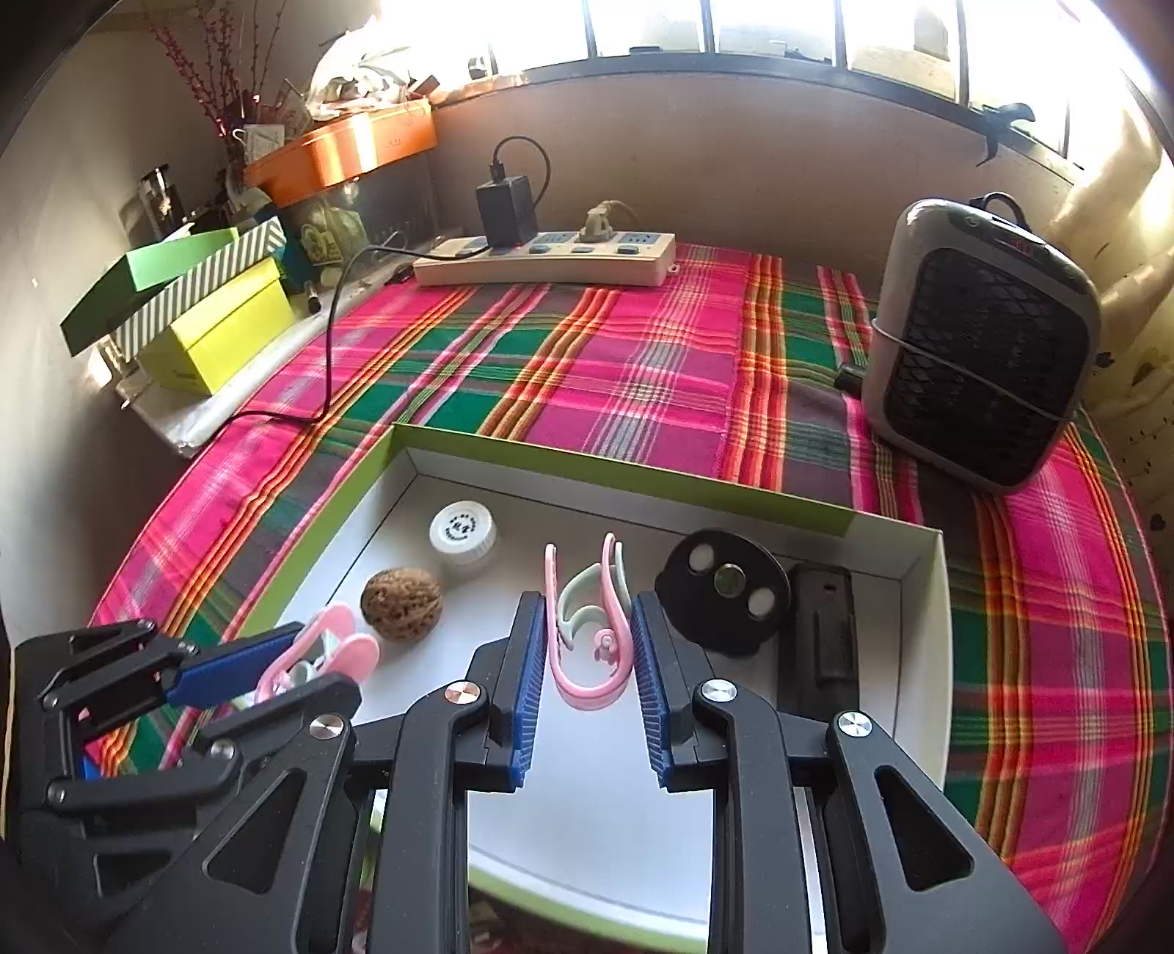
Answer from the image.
The white cap — how wide is it in reality?
[A] 45 mm [B] 26 mm [C] 15 mm
Answer: B
Which is at less depth: the box or the power strip?
[A] the box [B] the power strip
Answer: A
What's the depth of the black round disc in this frame?
[A] 276 mm [B] 196 mm [C] 140 mm
Answer: C
Which is the far one, the white cap or the walnut?
[A] the white cap [B] the walnut
Answer: A
